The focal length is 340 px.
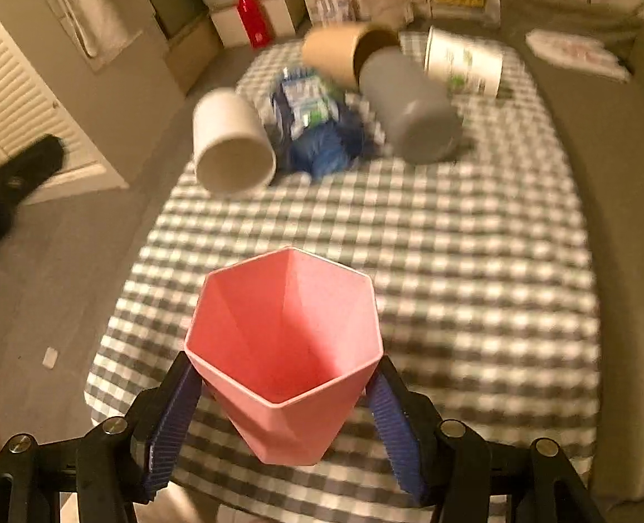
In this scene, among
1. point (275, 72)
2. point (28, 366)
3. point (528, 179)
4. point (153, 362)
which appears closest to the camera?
point (153, 362)

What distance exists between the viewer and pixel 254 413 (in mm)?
98

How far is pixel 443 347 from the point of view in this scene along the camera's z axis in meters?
0.206

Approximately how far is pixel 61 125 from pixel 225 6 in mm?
1212

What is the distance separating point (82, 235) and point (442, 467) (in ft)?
4.782

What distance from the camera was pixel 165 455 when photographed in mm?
69

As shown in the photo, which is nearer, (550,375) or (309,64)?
(550,375)

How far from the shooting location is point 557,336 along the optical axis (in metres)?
0.187

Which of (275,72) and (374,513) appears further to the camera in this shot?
(275,72)

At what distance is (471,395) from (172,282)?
9.64 inches

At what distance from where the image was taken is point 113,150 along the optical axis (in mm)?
1097

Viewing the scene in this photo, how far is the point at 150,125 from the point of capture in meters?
1.281

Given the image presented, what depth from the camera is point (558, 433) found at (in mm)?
156

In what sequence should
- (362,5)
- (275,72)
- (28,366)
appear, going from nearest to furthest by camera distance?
(275,72) < (28,366) < (362,5)

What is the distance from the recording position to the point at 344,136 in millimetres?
267

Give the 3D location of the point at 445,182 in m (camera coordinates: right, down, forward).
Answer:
(0.105, -0.066, 0.272)

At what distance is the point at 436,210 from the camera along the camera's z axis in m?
0.260

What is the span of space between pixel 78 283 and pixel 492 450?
1.303 metres

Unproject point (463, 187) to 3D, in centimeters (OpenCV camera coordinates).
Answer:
(11.9, -6.1, 26.5)

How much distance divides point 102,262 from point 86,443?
3.942ft

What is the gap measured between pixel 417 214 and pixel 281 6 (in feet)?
6.195

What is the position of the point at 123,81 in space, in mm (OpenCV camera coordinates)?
(-780, -746, 1081)

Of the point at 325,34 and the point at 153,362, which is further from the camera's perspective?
the point at 325,34
